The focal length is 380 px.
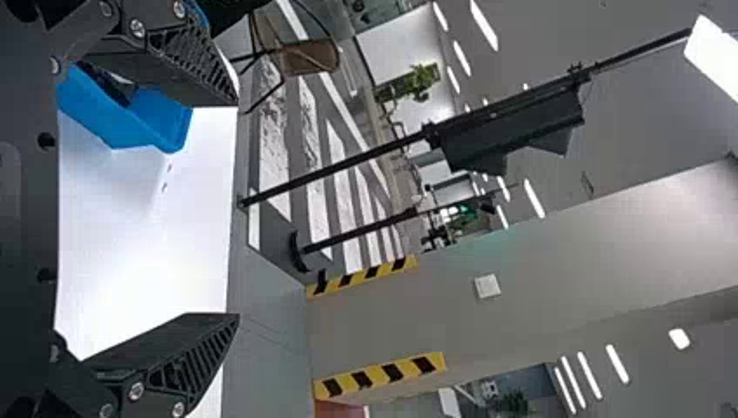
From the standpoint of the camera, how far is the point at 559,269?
6.955 ft

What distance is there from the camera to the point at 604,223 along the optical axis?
7.106 ft

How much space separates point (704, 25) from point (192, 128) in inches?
100.47

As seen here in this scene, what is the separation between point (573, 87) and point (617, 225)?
845mm

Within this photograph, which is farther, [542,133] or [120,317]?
[542,133]

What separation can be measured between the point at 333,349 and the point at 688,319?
2128 millimetres

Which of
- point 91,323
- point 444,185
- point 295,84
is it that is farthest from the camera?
point 444,185

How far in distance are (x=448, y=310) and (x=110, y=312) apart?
203.5 centimetres

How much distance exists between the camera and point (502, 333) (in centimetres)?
204.9

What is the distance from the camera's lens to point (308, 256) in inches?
113.93

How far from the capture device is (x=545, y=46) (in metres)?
4.258

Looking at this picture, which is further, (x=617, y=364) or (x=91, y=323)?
(x=617, y=364)

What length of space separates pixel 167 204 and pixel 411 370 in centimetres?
193.0

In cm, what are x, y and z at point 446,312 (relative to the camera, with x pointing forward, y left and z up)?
(221.3, -41.9, -61.7)

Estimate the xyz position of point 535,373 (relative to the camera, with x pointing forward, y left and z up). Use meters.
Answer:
(11.412, -4.868, -5.056)

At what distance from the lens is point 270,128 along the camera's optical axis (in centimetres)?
299.1

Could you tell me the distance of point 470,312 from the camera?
2.166 metres

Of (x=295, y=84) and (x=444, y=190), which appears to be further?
(x=444, y=190)

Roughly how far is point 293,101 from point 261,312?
240.5cm

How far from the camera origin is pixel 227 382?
62.85 inches

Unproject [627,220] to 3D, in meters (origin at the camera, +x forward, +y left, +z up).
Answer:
(2.134, -1.436, -0.074)

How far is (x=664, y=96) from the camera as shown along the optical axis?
2.533 metres

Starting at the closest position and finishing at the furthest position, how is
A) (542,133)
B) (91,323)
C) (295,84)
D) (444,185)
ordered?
(91,323)
(542,133)
(295,84)
(444,185)
